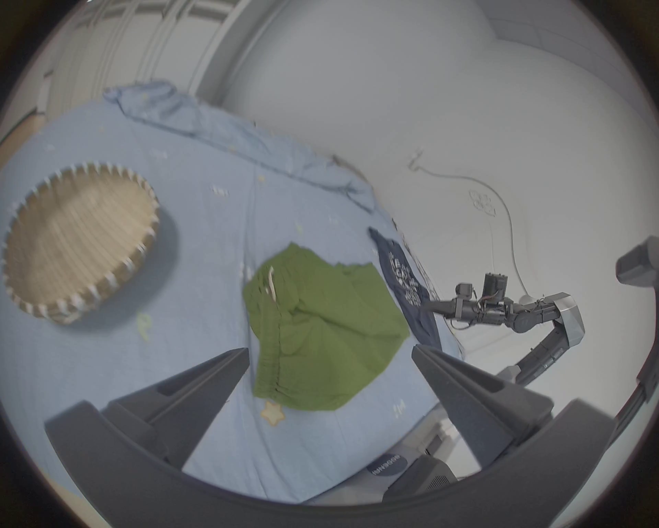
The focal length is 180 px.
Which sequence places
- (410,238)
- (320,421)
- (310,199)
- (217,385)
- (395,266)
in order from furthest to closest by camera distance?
(410,238) → (395,266) → (310,199) → (320,421) → (217,385)

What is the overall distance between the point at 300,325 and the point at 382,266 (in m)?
0.51

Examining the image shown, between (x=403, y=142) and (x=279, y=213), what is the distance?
5.049 ft

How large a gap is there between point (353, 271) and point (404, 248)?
0.70 m

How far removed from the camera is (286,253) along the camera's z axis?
15.04 inches

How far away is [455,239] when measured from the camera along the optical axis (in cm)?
89.4

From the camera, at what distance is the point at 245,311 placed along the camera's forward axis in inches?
10.71

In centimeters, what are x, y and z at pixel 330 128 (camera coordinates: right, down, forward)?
(0.7, -122.9, 137.5)

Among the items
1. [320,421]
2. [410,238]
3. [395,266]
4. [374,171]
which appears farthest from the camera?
[374,171]

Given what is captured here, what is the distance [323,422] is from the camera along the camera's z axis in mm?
228

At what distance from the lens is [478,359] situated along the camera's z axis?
2.091 ft

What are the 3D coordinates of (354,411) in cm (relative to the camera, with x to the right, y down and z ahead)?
(4.6, 27.3, 27.0)

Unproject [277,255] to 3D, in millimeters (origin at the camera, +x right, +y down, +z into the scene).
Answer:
(-108, -18, 359)

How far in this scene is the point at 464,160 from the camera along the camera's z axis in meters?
0.88

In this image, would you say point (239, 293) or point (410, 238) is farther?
point (410, 238)

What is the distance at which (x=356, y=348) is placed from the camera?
359mm

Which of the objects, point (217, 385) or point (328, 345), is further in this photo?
point (328, 345)

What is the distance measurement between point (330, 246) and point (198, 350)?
43.1 cm

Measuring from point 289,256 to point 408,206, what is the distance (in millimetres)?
1125

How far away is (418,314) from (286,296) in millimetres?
560

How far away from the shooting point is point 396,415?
31.4 cm

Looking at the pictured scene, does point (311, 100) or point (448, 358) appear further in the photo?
point (311, 100)

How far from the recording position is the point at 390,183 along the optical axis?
1.38 metres
